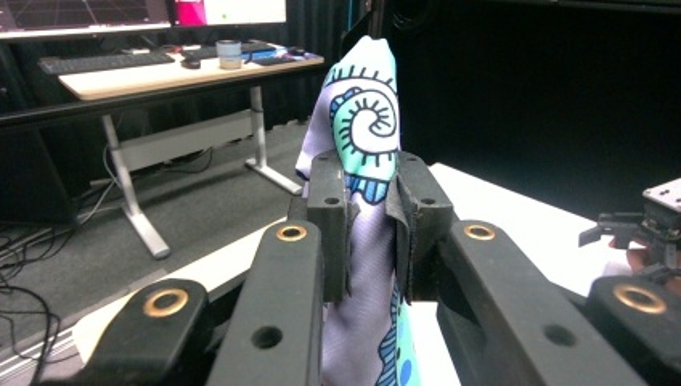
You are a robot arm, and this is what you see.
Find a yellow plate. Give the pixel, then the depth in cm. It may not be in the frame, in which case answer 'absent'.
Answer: absent
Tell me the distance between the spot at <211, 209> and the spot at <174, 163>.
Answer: About 61 centimetres.
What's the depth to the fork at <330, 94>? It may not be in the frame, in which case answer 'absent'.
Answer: absent
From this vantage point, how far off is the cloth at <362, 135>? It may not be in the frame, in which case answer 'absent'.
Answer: About 10 centimetres.
